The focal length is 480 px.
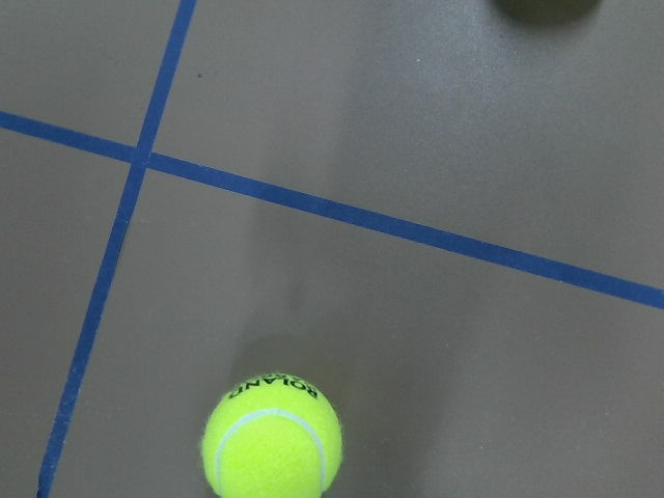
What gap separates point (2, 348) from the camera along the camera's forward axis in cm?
29.5

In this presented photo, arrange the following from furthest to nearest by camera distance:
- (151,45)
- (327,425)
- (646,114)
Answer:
(151,45) → (646,114) → (327,425)

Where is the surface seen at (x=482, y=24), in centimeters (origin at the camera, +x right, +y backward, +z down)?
(8.7, -27.5, -12.8)

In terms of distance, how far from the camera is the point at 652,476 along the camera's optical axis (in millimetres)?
258

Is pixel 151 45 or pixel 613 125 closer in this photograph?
pixel 613 125

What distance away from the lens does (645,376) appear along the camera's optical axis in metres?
0.260

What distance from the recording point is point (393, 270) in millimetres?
274

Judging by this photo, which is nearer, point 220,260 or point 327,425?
point 327,425

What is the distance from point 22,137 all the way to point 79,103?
0.043 m

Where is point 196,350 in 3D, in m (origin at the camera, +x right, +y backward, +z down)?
(-0.080, -0.283, 0.061)

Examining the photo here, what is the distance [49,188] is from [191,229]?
3.77 inches

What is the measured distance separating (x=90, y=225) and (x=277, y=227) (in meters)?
0.116

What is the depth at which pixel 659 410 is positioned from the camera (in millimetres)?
259

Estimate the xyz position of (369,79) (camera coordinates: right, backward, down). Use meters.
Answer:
(0.022, -0.279, -0.098)

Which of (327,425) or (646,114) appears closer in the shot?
(327,425)

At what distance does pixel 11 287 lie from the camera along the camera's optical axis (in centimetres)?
29.6

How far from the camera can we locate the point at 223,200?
0.935 feet

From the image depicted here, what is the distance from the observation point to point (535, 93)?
270 mm

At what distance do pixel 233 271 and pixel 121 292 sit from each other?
0.231 ft

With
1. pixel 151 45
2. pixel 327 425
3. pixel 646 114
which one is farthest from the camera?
pixel 151 45

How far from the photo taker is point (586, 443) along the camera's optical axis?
0.262m

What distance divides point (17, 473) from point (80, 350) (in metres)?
0.086

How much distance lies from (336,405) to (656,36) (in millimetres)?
274
